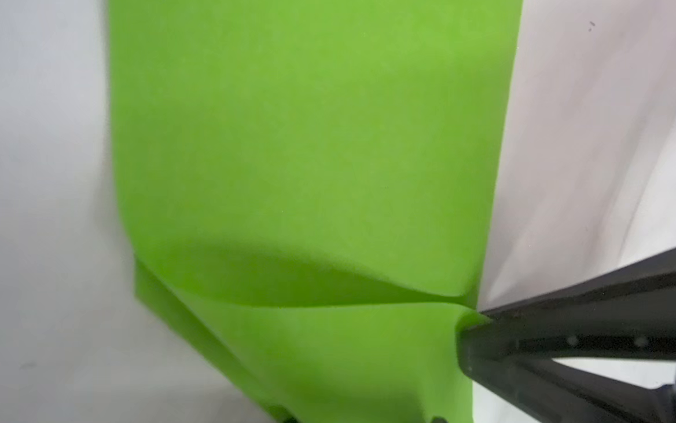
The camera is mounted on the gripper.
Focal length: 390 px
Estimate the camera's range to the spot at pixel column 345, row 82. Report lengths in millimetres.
91 mm
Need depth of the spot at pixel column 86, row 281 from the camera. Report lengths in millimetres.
76 mm
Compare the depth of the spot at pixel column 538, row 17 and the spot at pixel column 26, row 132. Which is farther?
the spot at pixel column 538, row 17
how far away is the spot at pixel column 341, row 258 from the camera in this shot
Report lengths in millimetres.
99 mm
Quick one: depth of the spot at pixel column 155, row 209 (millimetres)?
79 mm
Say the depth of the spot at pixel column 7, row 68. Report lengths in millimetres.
68 mm
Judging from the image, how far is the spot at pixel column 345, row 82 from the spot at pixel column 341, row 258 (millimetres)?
40 mm
